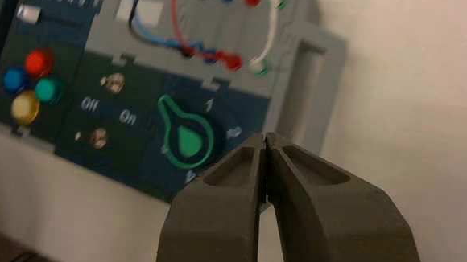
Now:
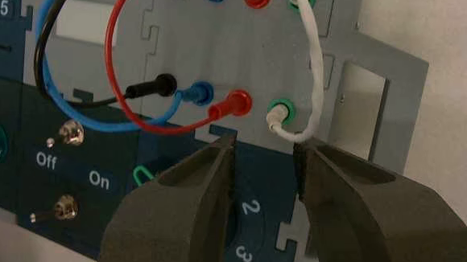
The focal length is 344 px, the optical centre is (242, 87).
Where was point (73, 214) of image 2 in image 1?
[103, 143]
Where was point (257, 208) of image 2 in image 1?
[238, 132]
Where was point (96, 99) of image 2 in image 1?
[137, 59]
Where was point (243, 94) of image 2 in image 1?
[237, 56]
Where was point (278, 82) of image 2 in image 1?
[260, 50]
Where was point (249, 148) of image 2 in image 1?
[236, 93]
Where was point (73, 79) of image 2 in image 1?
[123, 46]
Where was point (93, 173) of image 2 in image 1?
[124, 113]
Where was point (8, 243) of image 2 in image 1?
[18, 204]
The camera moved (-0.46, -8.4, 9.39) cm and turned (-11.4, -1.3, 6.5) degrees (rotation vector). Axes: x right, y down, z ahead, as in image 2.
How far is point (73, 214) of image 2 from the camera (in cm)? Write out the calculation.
In image 1: (103, 143)
Lens distortion: small
With the camera's turn undone = (103, 143) rotated by (11.4, 1.3, -6.5) degrees = (117, 89)
Parallax in y = 89 - 214 = -125 px
Pixels from centre = 89 - 87 = 2 px
Depth = (focal length * move down - pixels from centre * move ahead) / parallax = (344 * (-8.4) - 2 * 9.39) / (-125) = (-2889.6 - 18.78) / (-125) = -2908.38 / (-125) = 23.3 cm
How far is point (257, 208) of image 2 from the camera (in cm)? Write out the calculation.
In image 1: (238, 132)
Lens distortion: small
With the camera's turn undone = (238, 132) rotated by (11.4, 1.3, -6.5) degrees = (247, 63)
Parallax in y = 63 - 208 = -145 px
Pixels from centre = 63 - 87 = -24 px
Depth = (focal length * move down - pixels from centre * move ahead) / parallax = (344 * (-8.4) - (-24) * 9.39) / (-145) = (-2889.6 - (-225.36)) / (-145) = -2664.24 / (-145) = 18.4 cm
